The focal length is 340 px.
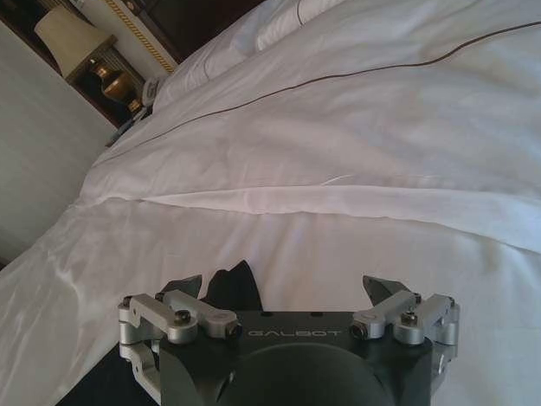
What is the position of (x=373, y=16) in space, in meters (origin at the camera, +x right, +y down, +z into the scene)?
(0.137, -0.249, 0.452)

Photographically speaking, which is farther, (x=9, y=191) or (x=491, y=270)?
(x=9, y=191)

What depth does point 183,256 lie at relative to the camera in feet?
1.52

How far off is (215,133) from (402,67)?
1.114 ft

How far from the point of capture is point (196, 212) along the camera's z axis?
1.770 feet

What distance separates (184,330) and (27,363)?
611 millimetres

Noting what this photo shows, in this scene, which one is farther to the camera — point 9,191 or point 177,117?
point 9,191

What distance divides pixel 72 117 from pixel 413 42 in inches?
137.52

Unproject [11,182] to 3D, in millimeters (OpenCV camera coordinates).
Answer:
(-2223, -179, 2864)

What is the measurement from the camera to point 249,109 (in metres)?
0.55

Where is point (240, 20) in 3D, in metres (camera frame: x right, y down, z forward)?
(-0.129, -0.775, 1.430)

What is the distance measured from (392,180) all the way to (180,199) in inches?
15.89

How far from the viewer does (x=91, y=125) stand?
3.27 m

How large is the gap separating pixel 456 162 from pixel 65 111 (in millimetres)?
3618

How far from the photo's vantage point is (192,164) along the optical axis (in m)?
0.59

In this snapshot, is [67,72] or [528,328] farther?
[67,72]

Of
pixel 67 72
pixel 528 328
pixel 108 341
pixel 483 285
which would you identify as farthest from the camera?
pixel 67 72

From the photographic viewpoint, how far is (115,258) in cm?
62.2

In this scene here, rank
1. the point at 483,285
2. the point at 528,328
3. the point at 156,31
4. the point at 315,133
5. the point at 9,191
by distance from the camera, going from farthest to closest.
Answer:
1. the point at 9,191
2. the point at 156,31
3. the point at 315,133
4. the point at 483,285
5. the point at 528,328

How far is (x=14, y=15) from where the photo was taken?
2.76 meters

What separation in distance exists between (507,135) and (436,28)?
0.19m

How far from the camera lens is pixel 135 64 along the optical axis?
2.34 meters

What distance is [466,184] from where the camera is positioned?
0.24m
